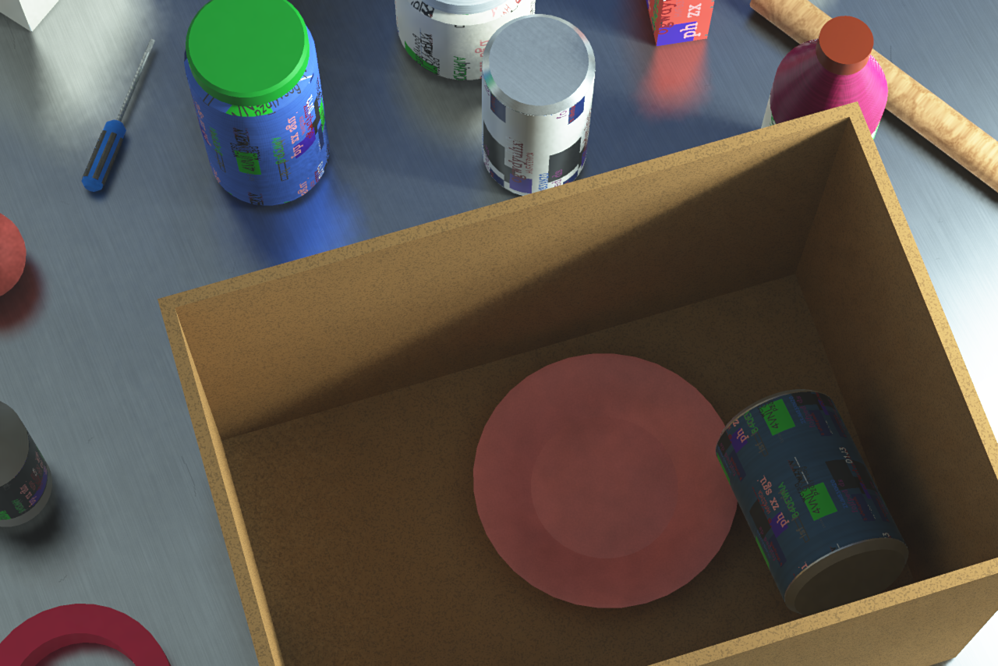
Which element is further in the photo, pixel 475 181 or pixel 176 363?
pixel 475 181

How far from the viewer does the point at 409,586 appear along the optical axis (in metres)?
1.30

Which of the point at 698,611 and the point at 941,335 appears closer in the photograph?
the point at 941,335

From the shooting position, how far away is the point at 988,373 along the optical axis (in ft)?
4.45

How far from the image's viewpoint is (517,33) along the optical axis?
51.12 inches

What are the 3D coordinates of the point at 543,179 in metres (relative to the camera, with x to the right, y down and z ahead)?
(0.027, -0.094, 1.368)

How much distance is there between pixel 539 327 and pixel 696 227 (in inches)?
4.93

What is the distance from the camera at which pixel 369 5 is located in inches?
56.80

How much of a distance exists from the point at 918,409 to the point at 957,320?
18.3cm

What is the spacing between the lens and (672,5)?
1.39m

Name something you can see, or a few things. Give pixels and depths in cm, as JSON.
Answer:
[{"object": "screwdriver", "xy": [111, 139], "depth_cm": 139.1}, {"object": "plate", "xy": [603, 480], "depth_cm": 132.2}]

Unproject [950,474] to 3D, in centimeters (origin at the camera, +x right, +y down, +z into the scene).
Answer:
(23.8, 7.5, 117.7)

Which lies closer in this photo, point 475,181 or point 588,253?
point 588,253

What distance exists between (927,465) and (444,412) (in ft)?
0.97

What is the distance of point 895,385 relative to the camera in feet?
4.03

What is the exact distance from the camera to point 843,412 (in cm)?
134.3

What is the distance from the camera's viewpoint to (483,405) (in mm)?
1342

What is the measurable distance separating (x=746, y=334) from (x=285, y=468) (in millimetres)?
291
